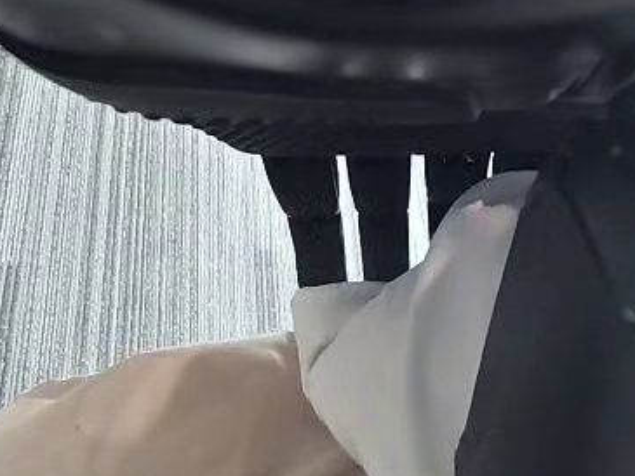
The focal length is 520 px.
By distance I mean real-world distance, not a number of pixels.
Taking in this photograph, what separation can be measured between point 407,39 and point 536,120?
21 mm

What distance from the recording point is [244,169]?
0.780 metres

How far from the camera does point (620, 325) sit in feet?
0.148

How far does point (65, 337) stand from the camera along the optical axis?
0.595 m

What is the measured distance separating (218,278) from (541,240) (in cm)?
66.8

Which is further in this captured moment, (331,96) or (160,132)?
(160,132)

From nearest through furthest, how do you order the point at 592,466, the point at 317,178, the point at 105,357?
the point at 592,466
the point at 317,178
the point at 105,357

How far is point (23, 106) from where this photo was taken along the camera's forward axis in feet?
2.145

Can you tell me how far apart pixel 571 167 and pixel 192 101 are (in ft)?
0.145

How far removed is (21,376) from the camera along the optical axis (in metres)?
0.565

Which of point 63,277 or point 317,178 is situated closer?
point 317,178

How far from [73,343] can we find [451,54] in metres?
0.621

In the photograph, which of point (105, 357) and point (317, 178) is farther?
point (105, 357)

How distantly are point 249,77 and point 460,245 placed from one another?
0.140 feet

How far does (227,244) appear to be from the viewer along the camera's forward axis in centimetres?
72.8

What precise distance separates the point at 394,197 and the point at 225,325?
0.595 m

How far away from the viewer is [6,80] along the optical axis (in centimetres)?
65.3

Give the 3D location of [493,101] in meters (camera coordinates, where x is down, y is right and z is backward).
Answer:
(-0.015, 0.019, -0.055)

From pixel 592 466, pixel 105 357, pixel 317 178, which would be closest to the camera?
pixel 592 466

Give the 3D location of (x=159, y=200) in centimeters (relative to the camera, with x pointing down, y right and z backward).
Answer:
(-4.6, -19.5, -69.7)

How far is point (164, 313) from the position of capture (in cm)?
65.3

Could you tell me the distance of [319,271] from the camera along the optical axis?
13.5 cm

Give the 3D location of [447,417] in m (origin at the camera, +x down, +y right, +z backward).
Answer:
(0.028, 0.020, -0.078)
